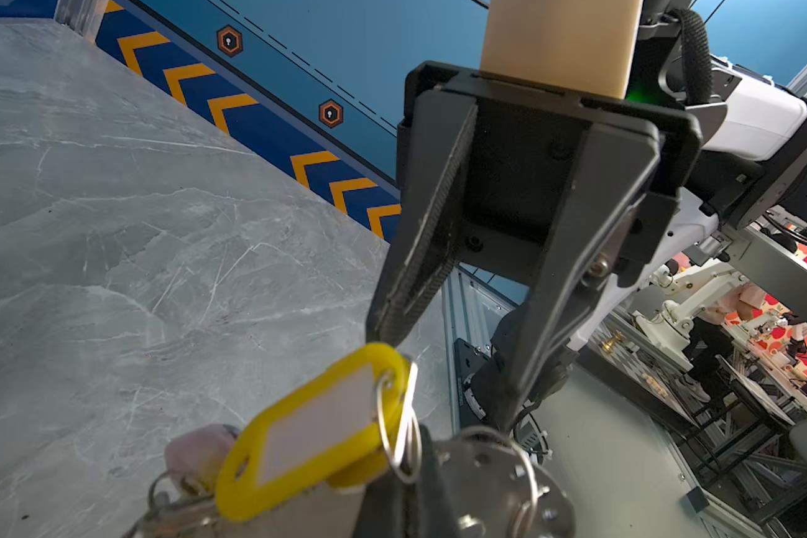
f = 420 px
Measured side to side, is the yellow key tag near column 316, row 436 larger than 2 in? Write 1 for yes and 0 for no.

0

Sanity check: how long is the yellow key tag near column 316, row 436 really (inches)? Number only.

1.8

